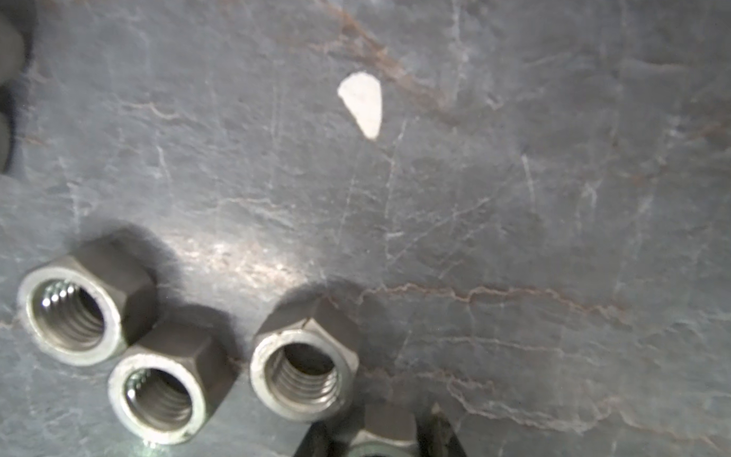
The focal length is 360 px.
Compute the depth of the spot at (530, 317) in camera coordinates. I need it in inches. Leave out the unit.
3.4
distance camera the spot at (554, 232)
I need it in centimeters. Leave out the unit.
8.0
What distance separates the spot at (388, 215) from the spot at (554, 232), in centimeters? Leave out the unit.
3.8
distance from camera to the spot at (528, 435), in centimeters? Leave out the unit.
9.2
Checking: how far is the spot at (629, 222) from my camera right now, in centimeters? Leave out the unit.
7.8
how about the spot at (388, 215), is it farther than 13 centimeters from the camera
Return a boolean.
False
